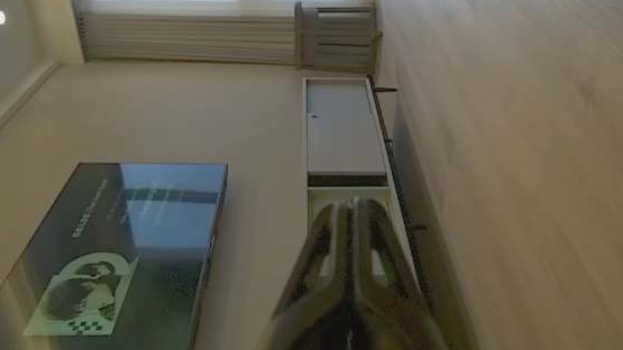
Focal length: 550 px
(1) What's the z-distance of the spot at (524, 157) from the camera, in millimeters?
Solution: 1271 millimeters
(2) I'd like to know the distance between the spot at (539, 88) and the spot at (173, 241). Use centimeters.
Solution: 161.2 centimeters
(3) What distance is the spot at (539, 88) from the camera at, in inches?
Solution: 45.6 inches
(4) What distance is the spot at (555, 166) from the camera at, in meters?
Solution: 1.109 meters
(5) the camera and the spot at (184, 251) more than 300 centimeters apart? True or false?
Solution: false
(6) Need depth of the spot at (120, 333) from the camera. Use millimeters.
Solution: 1937 millimeters
